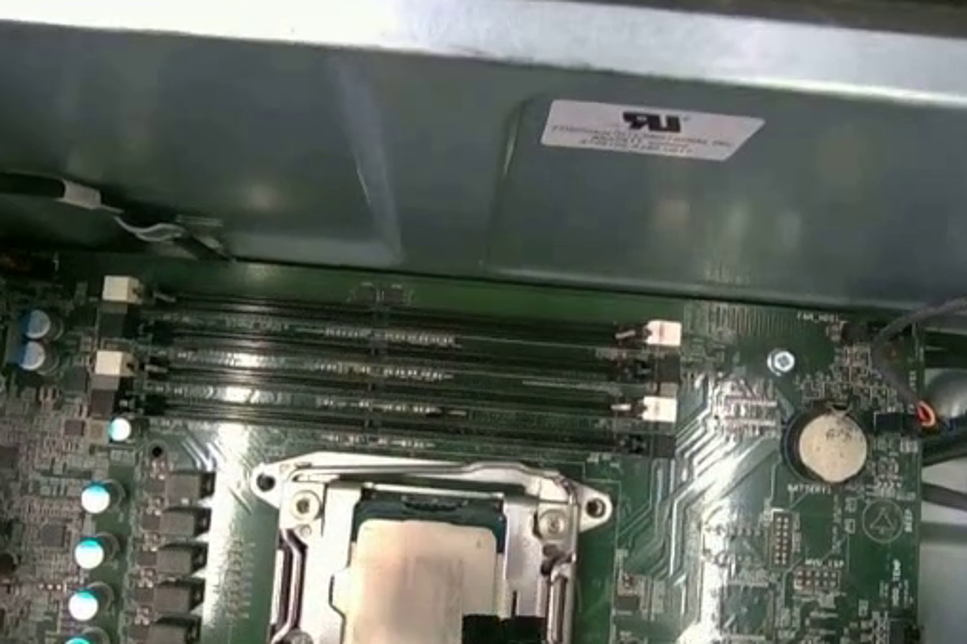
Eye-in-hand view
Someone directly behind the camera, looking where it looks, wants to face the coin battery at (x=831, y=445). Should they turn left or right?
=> right
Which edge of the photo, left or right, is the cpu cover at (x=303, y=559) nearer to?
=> left
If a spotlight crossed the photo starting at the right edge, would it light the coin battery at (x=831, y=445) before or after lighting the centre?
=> before
